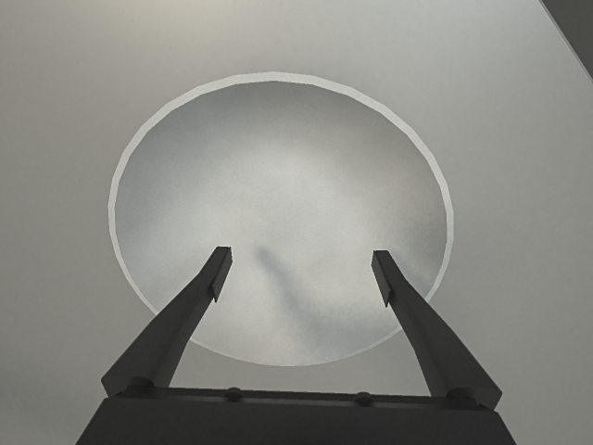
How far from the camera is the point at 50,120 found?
156 millimetres

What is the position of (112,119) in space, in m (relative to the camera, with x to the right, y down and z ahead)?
(-0.099, -0.056, 0.155)

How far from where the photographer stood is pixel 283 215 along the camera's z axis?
0.574 feet

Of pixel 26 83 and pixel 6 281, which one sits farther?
pixel 6 281

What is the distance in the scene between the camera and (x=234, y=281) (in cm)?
19.6

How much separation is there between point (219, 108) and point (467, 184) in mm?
141

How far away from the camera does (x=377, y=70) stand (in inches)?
5.50

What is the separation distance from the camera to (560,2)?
0.608 metres

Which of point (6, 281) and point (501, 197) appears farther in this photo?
point (6, 281)

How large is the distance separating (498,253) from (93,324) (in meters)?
0.308

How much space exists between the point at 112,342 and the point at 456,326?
28.1cm

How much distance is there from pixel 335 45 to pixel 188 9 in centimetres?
6.9

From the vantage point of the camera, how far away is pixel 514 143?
0.504 feet

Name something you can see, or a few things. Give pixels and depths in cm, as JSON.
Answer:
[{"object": "bowl", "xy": [281, 214], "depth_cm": 17.5}]

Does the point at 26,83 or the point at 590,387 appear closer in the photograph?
the point at 26,83

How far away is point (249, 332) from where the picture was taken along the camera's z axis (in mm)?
195

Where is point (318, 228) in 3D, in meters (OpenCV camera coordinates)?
(0.014, 0.004, 0.178)

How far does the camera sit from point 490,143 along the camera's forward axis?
154 millimetres
